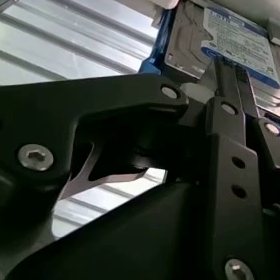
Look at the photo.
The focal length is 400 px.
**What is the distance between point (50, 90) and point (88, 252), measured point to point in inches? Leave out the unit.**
1.7

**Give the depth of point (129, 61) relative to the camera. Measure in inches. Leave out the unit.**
15.3

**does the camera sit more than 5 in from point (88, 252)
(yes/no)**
no

